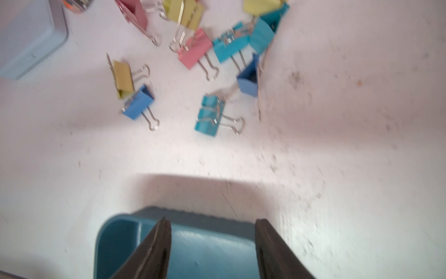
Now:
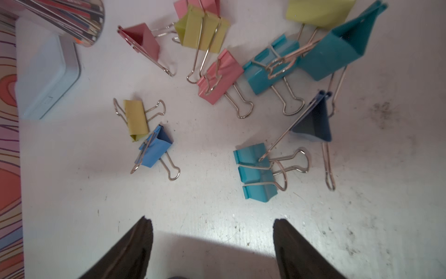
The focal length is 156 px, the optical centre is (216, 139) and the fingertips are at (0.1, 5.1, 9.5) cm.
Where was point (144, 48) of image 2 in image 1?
[136, 18]
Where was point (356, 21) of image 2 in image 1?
[276, 14]
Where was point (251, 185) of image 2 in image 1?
[207, 122]
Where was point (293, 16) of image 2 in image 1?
[247, 9]
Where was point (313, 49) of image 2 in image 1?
[255, 30]
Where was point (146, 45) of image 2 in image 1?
[138, 15]
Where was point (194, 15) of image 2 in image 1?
out of view
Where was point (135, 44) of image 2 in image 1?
[128, 13]
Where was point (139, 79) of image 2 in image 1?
[127, 47]
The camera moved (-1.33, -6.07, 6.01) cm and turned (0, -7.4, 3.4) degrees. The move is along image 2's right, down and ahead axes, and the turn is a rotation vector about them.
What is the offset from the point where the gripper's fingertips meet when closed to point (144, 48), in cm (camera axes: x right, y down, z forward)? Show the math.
Match in image 1: (136, 18)
Lens distortion: small, but non-square pixels can throw off triangulation
Depth ≈ 19.1 cm
Right of the camera ≈ -8.7 cm
Down from the camera ≈ -10.3 cm
From the fingertips = (right, down, depth) - fingertips = (-8.7, -10.3, 19.1) - (0.1, 5.1, 9.5) = (-8.8, -15.4, 9.6) cm
Between the fingers? no
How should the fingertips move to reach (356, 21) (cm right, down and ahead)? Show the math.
Match in image 1: (276, 14)
Lens distortion: small
Without the rotation = (276, 14) rotated by (0, 7.4, -3.4) degrees = (292, 3)
Shift in x = 292 - 356 = -64 px
Pixels from centre = 292 - 216 = 76 px
Depth = (focal length · move right - pixels from centre · move ahead) / shift = (156 · (-1.33) - 76 · 6.01) / (-64) = (-207.48 - 456.76) / (-64) = -664.24 / (-64) = 10.4 cm
Right of the camera ≈ 9.4 cm
Down from the camera ≈ -7.3 cm
From the fingertips = (right, down, depth) - fingertips = (9.4, -7.3, 10.4) - (0.1, 5.1, 9.5) = (9.3, -12.4, 0.9) cm
Between the fingers? no
